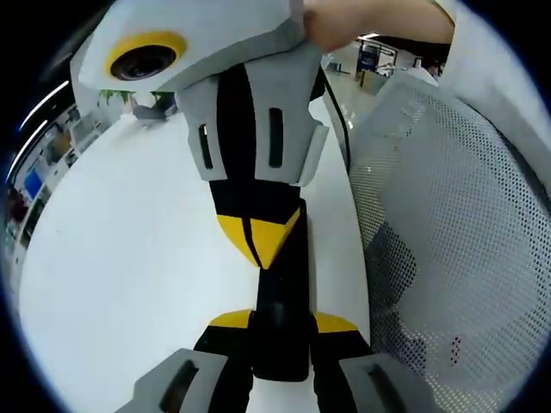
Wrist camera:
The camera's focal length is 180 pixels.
the remote control located at column 282, row 288 distance from lens:
12.5 cm
distance the surface at column 226, row 259 to the remote control located at column 282, row 288:
6.1 cm
deeper of the surface at column 219, row 248 and the surface at column 325, row 104:
The surface at column 325, row 104
measured distance the surface at column 188, row 193 to the surface at column 182, row 172:
5.3 cm
closer to camera (the surface at column 188, row 193 vs the surface at column 261, row 100):
The surface at column 261, row 100
the surface at column 182, row 172 depth estimate:
23.1 cm
the surface at column 316, row 199 range from camera:
19.9 cm
depth reading for the surface at column 226, row 259:
15.6 cm
